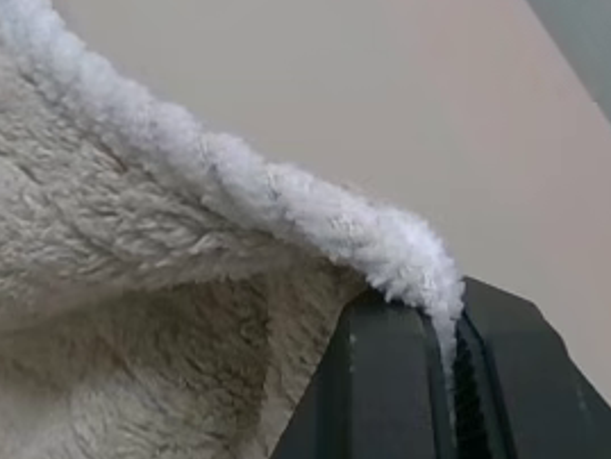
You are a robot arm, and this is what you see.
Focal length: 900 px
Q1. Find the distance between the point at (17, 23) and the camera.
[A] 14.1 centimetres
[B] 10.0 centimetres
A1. [B]

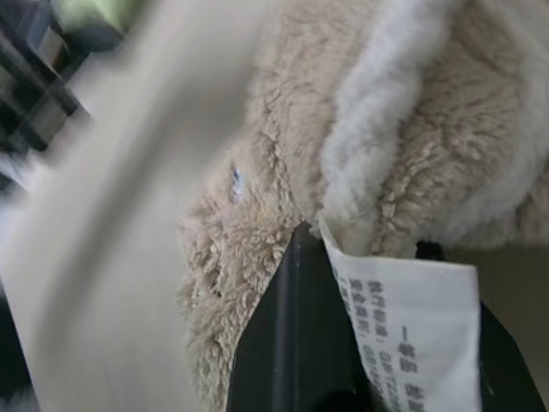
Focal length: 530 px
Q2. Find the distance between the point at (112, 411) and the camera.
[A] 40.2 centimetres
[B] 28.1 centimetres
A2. [B]

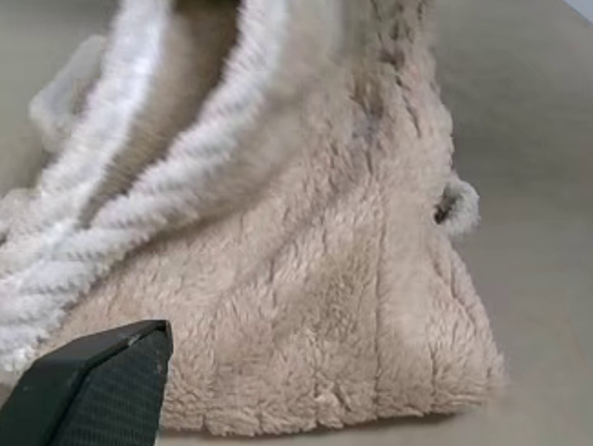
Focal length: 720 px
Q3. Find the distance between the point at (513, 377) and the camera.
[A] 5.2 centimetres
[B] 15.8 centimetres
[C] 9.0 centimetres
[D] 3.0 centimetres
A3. [B]

